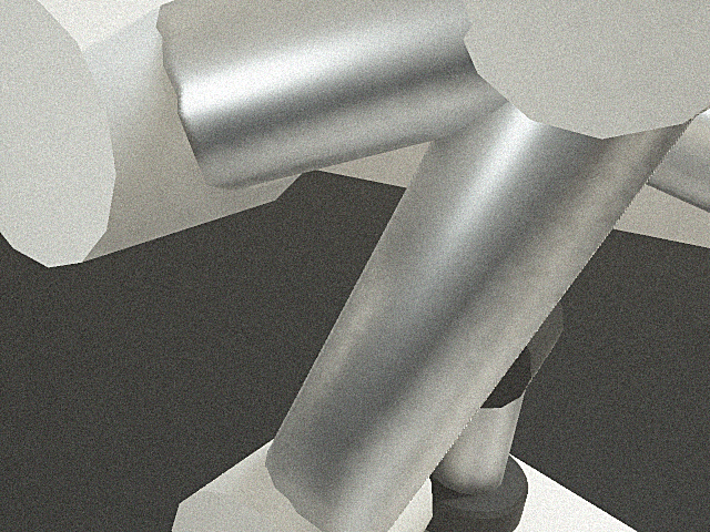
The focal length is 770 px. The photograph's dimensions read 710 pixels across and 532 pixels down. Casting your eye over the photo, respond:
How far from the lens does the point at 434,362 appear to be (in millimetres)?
291

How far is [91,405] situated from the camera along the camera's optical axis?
1.859m

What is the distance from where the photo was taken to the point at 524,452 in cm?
189.7

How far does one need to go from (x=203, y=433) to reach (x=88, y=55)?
166.4 centimetres

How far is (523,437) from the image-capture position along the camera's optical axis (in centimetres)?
195.6

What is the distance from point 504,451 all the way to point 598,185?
42.7cm

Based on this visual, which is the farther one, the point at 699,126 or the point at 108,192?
the point at 699,126

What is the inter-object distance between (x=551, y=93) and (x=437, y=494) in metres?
0.481

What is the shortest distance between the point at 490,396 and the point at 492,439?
2.19 inches

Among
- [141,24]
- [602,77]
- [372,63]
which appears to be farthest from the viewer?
[141,24]

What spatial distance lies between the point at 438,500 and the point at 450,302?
396mm

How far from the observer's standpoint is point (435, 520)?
630mm

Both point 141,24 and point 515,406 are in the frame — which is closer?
point 141,24

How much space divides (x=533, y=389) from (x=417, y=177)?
198.3 centimetres

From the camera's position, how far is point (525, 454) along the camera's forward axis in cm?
189.0

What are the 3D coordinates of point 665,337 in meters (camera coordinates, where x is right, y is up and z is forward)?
(1.041, -0.240, 2.570)

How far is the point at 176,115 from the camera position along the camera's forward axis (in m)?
0.260

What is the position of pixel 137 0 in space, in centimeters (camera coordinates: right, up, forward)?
(-7.7, 9.4, 27.1)

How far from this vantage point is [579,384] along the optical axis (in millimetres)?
2228

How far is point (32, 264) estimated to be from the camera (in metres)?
2.492

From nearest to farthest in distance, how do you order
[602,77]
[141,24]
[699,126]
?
1. [602,77]
2. [141,24]
3. [699,126]

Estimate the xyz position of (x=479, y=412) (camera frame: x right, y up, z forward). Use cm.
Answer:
(9.9, -11.6, 60.5)
